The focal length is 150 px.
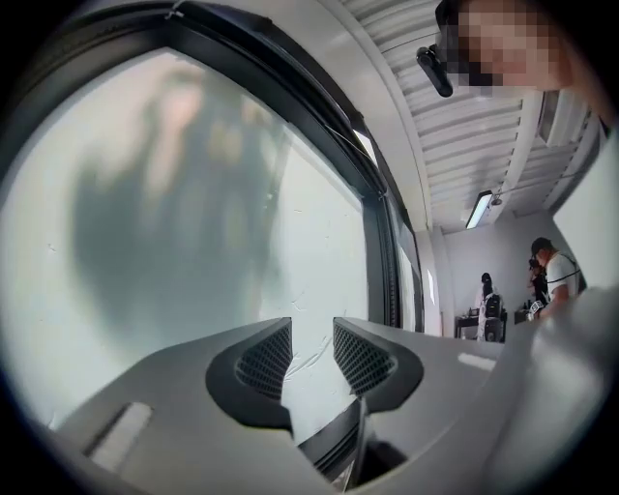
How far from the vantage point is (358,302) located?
402 mm

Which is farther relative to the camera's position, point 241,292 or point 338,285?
point 338,285

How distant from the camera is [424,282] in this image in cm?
219.9

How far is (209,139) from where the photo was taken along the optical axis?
0.17 m

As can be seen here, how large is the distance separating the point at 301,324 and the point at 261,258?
13.4cm

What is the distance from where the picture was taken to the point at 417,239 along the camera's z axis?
2.59 meters

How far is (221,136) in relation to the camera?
0.597 ft

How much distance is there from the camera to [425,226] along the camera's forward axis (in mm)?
2502

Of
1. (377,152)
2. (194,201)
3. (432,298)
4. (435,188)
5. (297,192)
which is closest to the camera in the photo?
(194,201)

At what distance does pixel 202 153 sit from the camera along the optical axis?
158mm

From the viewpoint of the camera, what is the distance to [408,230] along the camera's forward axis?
6.960 ft

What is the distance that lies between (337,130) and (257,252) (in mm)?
370

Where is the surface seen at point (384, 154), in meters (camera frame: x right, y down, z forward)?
(0.731, -0.926, 1.234)

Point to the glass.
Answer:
[174, 223]

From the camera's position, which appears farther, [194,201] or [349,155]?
[349,155]

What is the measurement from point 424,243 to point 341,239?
304.6 cm

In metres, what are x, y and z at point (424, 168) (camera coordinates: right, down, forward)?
(1.311, -0.907, 1.335)

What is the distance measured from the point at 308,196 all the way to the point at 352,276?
249mm
